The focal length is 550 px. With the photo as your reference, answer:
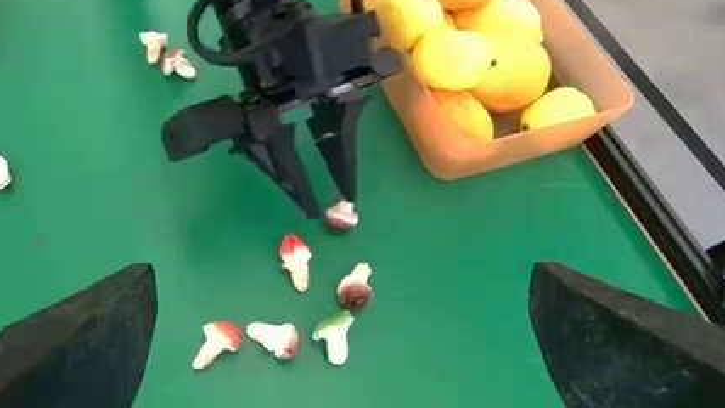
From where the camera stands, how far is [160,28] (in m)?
0.52

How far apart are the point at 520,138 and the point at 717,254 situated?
8.79 inches

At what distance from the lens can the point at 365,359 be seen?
1.322 feet

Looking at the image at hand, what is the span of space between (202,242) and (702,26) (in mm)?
2448

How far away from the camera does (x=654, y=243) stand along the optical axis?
0.52m

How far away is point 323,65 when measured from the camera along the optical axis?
341 millimetres

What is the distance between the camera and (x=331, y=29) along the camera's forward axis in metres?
0.33

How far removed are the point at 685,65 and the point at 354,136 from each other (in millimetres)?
2121

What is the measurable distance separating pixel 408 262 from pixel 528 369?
11.7 centimetres

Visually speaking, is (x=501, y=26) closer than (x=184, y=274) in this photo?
No

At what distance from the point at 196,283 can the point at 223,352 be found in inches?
2.20

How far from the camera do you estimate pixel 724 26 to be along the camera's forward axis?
2312mm

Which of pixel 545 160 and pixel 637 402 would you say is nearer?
pixel 637 402

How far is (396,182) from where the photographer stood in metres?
0.49

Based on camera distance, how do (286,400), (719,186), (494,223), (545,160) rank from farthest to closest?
1. (719,186)
2. (545,160)
3. (494,223)
4. (286,400)

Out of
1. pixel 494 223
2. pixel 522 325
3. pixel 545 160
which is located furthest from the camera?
pixel 545 160

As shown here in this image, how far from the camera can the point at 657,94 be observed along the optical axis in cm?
201.7

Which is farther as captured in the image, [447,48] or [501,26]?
[501,26]

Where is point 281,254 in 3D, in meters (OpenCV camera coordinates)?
(-0.062, 0.038, 0.416)

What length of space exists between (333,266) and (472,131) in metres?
0.16

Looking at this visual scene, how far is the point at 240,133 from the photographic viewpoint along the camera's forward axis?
350 mm

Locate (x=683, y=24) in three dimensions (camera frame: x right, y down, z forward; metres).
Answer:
(1.214, -0.686, 2.268)

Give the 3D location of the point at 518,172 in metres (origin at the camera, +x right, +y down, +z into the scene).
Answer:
(0.139, -0.029, 0.524)
